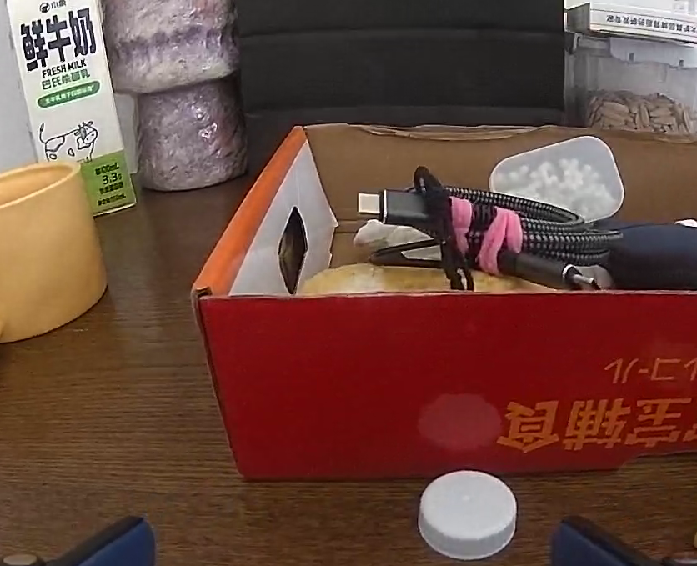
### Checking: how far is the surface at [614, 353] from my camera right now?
16.8 centimeters

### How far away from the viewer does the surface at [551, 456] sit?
19.0 centimeters

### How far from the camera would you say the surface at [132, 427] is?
23.7 centimeters

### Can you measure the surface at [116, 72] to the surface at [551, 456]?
45.6 centimeters

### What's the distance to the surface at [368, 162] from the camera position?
38.0 centimeters

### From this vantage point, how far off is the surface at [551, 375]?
17.3 centimeters

